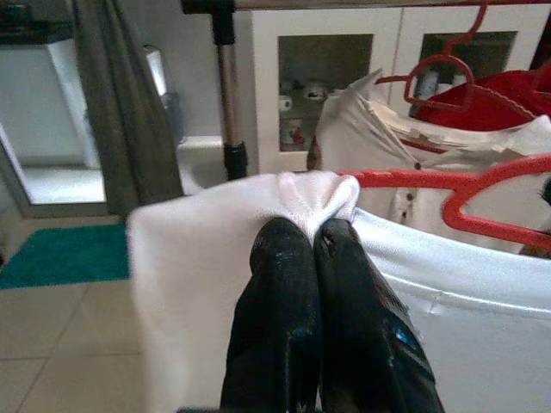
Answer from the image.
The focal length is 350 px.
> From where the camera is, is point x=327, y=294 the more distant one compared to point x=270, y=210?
no
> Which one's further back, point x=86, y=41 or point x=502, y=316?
point x=86, y=41
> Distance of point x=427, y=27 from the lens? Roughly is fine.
86 cm
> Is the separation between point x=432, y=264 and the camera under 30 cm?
yes
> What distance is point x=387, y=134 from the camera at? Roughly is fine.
50 cm
